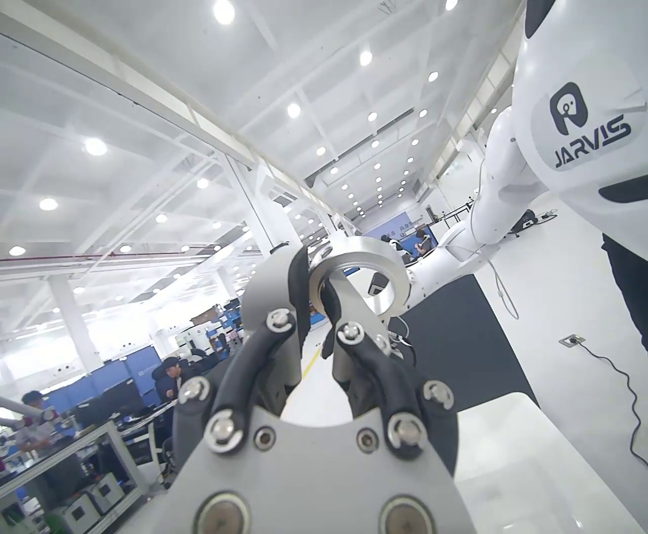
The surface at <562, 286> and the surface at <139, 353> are 791 cm apart.
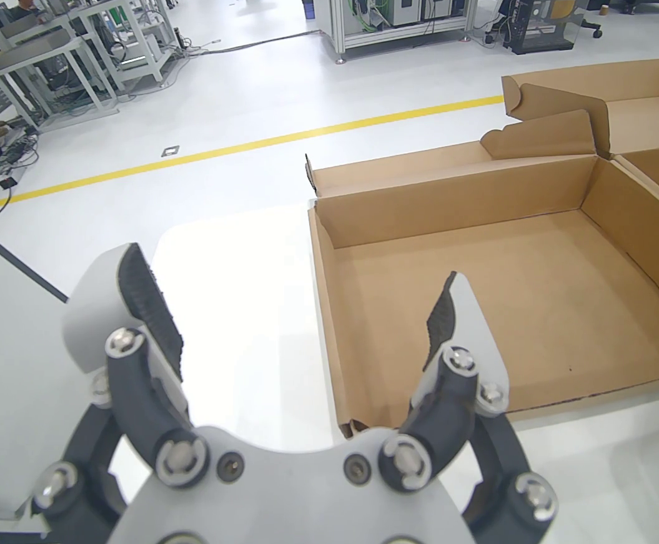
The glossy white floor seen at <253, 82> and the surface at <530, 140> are 283 cm apart.
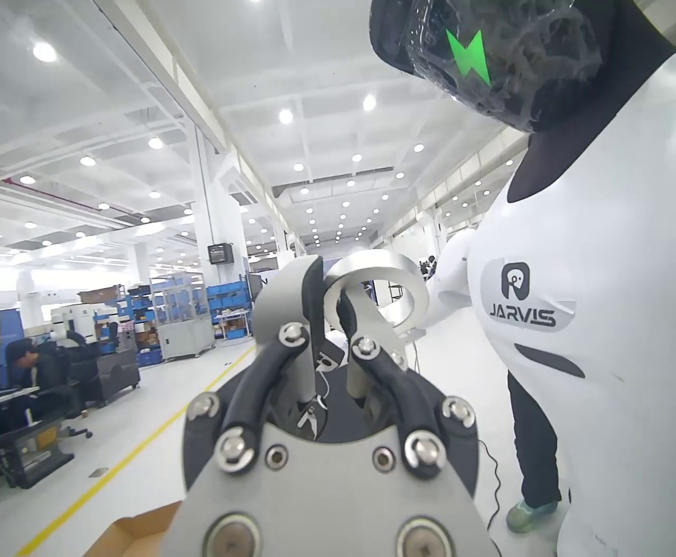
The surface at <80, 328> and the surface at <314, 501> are 513 cm apart.
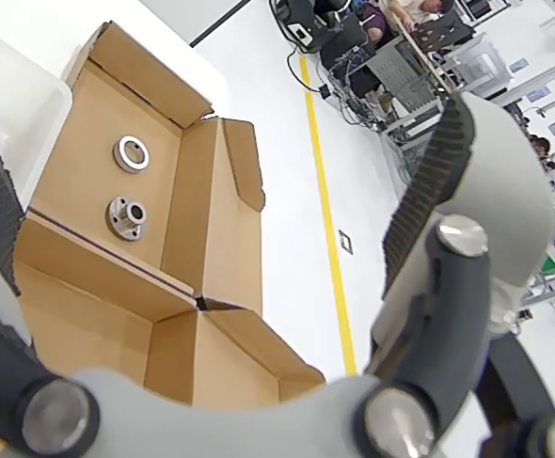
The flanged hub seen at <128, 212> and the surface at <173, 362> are 17 cm apart.
